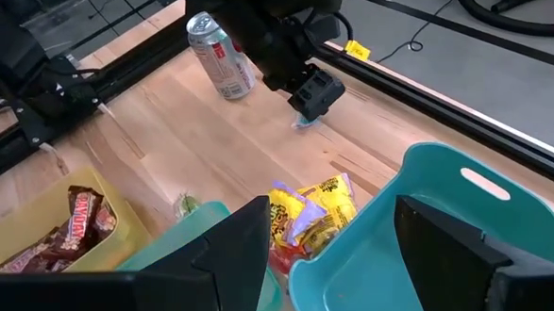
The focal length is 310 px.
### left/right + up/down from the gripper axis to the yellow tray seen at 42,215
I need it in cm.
The gripper should go 34.5 cm to the left and 14.9 cm down.

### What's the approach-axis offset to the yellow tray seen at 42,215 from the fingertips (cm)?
About 23.2 cm, forward only.

